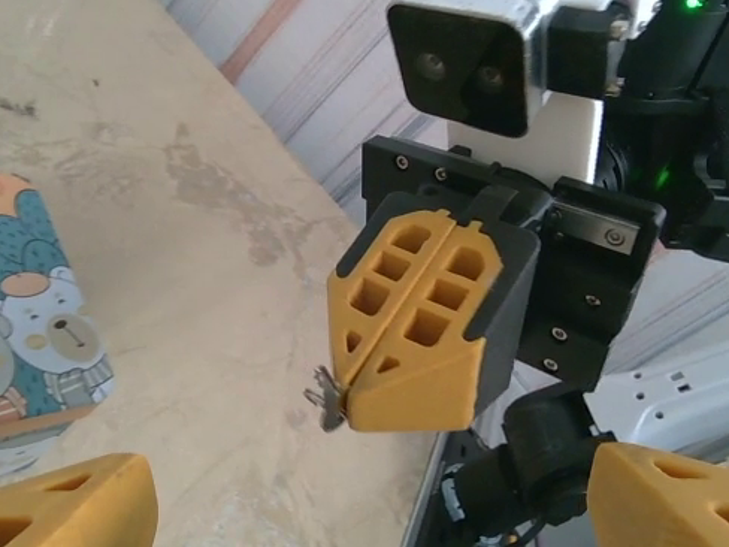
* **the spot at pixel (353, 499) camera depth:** 0.43 m
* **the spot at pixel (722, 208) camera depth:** 0.23 m
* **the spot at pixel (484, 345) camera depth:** 0.15 m
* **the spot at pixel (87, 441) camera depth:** 0.31 m
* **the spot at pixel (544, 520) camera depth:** 0.45 m
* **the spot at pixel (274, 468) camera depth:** 0.39 m
